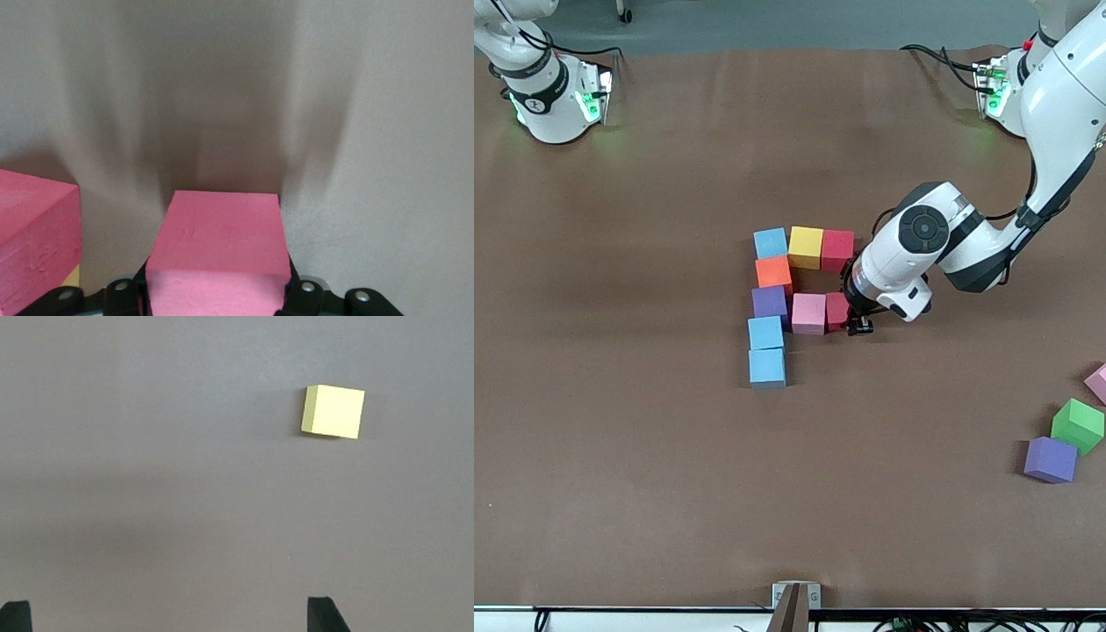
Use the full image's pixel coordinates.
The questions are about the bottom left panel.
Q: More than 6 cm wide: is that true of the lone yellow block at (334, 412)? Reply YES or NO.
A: YES.
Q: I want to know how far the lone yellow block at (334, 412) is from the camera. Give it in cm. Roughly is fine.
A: The lone yellow block at (334, 412) sits about 59 cm away.
